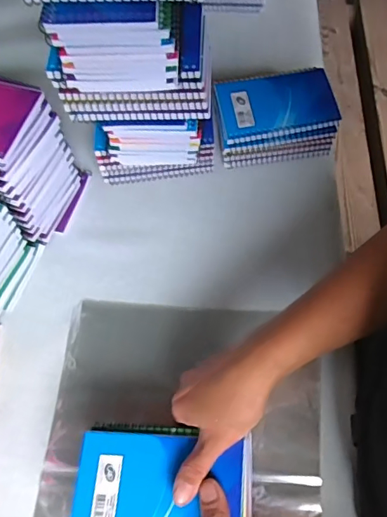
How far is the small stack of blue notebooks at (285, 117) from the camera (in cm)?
54.4
